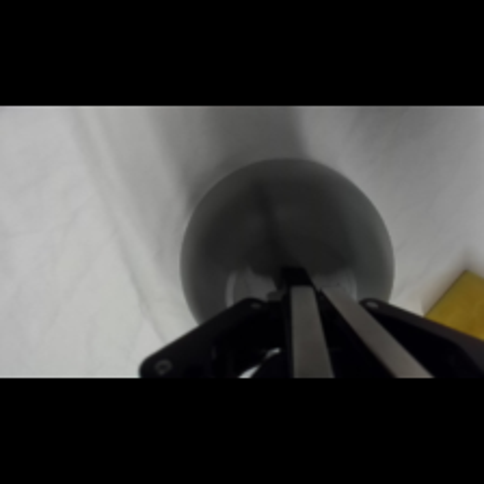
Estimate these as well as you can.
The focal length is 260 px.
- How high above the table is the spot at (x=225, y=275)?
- 2.5 inches
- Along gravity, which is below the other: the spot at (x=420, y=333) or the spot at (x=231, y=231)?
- The spot at (x=231, y=231)
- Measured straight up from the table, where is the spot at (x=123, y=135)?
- 0.0 inches
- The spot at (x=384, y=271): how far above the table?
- 1.4 inches
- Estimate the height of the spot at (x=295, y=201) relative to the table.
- 1.9 inches
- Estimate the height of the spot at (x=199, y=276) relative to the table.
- 2.1 inches
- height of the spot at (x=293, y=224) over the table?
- 2.3 inches
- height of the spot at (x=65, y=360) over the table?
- 0.0 inches
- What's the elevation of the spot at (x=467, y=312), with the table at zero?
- 0.9 inches
